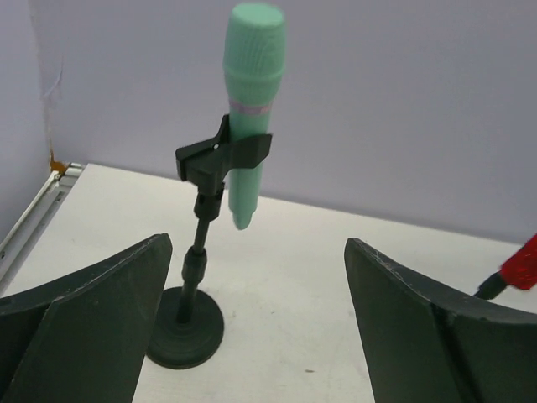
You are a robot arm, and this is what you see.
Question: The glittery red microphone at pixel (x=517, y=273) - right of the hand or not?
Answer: yes

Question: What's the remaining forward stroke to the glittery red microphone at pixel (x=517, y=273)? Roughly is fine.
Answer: 11 centimeters

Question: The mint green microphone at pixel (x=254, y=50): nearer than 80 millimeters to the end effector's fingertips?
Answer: no

